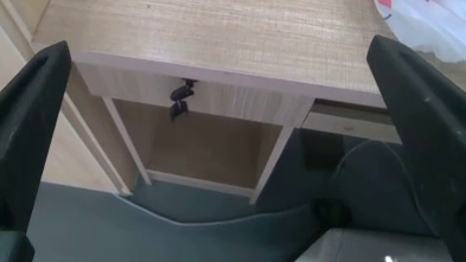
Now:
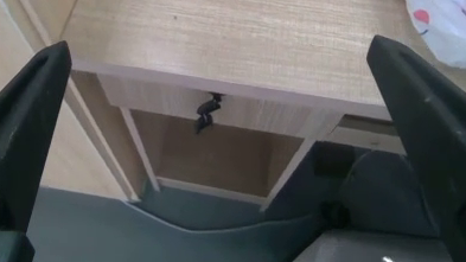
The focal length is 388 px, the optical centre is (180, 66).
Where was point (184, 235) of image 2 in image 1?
[175, 228]
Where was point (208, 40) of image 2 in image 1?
[179, 28]
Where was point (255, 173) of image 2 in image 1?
[245, 166]
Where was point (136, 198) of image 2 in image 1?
[128, 191]
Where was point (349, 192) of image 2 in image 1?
[339, 185]
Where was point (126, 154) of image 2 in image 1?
[114, 146]
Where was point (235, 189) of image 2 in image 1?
[225, 181]
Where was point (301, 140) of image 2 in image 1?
[280, 128]
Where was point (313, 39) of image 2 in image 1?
[282, 25]
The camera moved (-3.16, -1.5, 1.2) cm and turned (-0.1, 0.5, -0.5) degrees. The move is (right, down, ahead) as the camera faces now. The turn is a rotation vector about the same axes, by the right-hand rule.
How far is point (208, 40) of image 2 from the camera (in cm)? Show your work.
Match in image 1: (179, 28)
Lens distortion: small
With the camera's turn undone = (179, 28) rotated by (0.1, -0.5, 0.5) degrees = (176, 27)
Parallax in x = 176 - 208 = -32 px
Pixels from centre = 176 - 180 = -4 px
Depth = (focal length * move right - pixels from centre * move ahead) / parallax = (388 * (-3.16) - (-4) * 1.2) / (-32) = (-1226.08 - (-4.8)) / (-32) = -1221.28 / (-32) = 38.2 cm
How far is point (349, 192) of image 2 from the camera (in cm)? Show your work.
Match in image 1: (339, 185)
Lens distortion: small
With the camera's turn undone = (339, 185) rotated by (0.1, -0.5, 0.5) degrees = (334, 185)
Parallax in x = 334 - 349 = -15 px
Pixels from centre = 334 - 180 = 154 px
Depth = (focal length * move right - pixels from centre * move ahead) / parallax = (388 * (-3.16) - 154 * 1.2) / (-15) = (-1226.08 - 184.8) / (-15) = -1410.88 / (-15) = 94.1 cm
